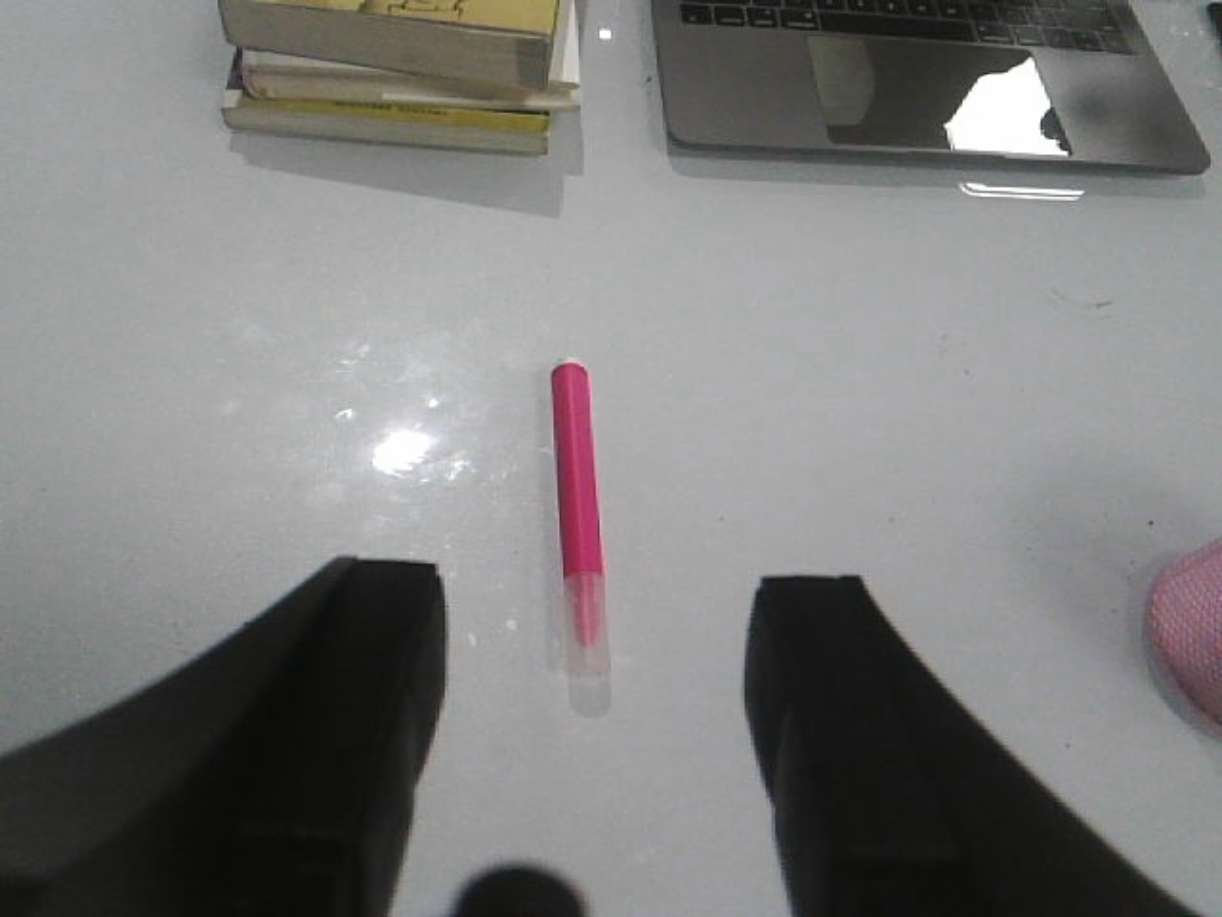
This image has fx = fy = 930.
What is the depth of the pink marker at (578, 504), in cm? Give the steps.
Actual size ≈ 12.6 cm
Opposite edges: (568, 361), (591, 676)
Apparent size = √((591 − 568)² + (676 − 361)²) = 316 px
Depth = focal length × actual size ÷ apparent size = 930 × 12.6 ÷ 316 = 37.1 cm
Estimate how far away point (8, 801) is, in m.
0.068
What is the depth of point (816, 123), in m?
0.493
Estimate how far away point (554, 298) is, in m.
0.426
